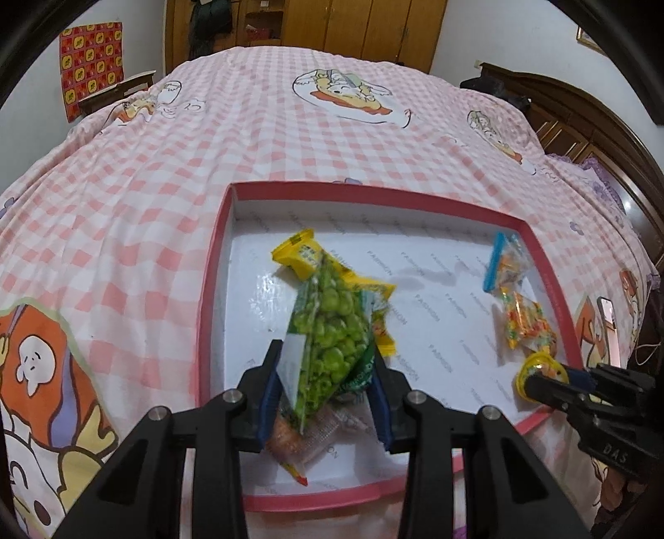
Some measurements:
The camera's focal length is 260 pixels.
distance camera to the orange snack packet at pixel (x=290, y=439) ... 0.089 m
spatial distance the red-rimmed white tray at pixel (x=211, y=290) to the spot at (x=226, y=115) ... 0.350 m
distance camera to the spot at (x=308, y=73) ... 0.503 m
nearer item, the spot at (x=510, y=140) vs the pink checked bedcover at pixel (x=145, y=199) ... the pink checked bedcover at pixel (x=145, y=199)
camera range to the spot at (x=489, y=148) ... 0.508 m
